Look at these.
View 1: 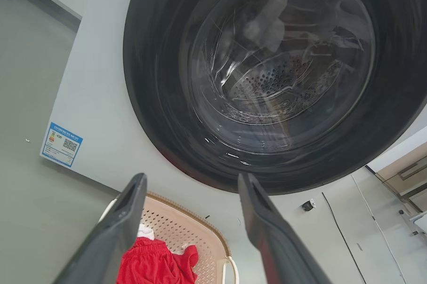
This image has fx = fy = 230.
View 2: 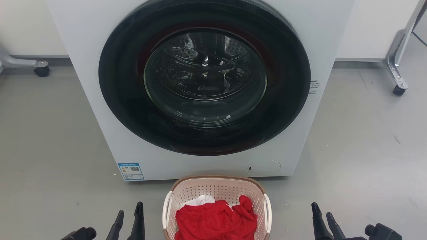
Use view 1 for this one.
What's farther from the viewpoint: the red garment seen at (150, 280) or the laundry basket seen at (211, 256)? the laundry basket
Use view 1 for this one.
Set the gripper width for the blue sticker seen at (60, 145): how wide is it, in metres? approx. 0.072 metres
